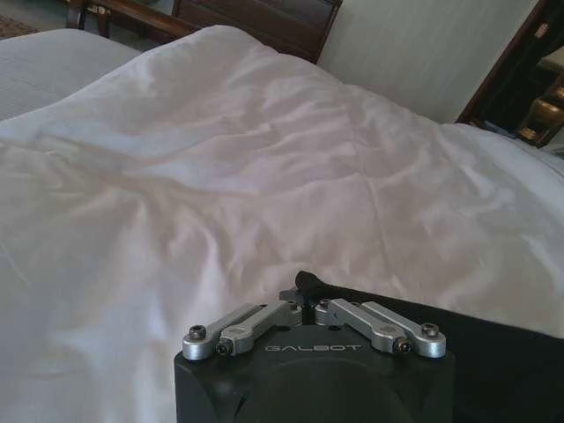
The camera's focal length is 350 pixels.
The surface at (236,21) from the surface at (145,247), distance? I need it in mm. Around 2734 mm.
Out of the surface at (343,211) and the surface at (145,247), which one is the farther away? The surface at (343,211).
Seen from the camera, which is farther off, the surface at (236,21) or the surface at (69,345)? The surface at (236,21) is the farther one.
Tell which is farther away: the surface at (400,57) or the surface at (107,63). My answer is the surface at (400,57).
Distance of the surface at (353,55) from the lens? I need it in mm. It's 3152 mm away.
